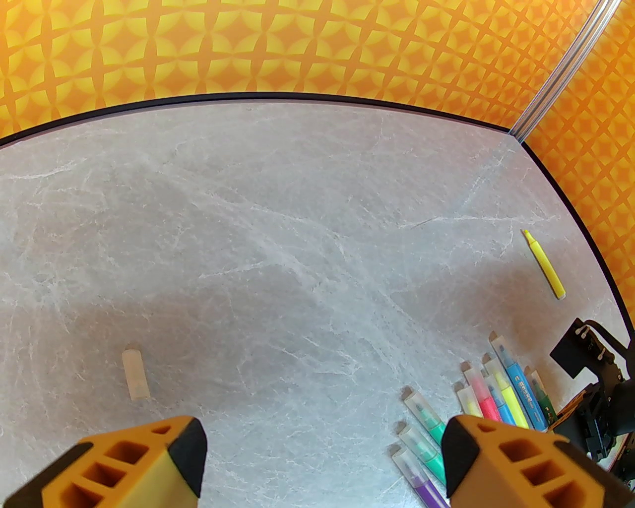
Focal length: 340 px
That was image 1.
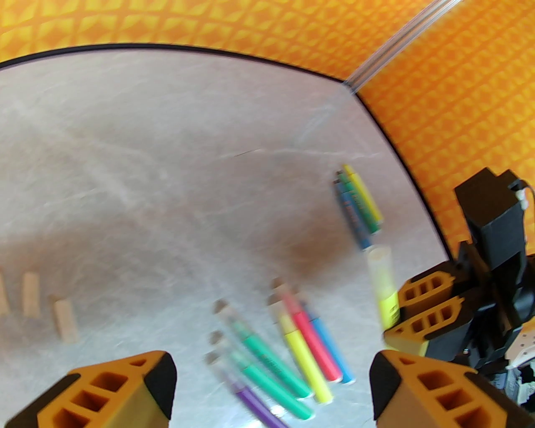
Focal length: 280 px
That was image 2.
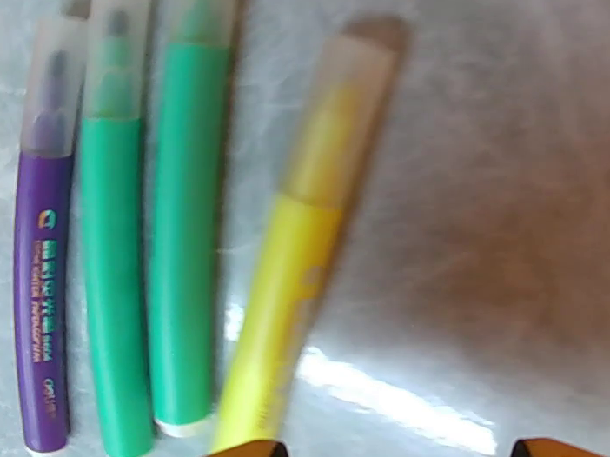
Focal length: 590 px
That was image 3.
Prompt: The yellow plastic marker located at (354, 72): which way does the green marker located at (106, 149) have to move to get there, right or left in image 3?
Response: right

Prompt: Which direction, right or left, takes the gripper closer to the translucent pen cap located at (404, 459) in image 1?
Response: right

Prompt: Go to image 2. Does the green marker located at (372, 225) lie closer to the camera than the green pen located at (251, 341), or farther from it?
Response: farther

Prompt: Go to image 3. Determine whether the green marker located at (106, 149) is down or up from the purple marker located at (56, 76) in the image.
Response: down

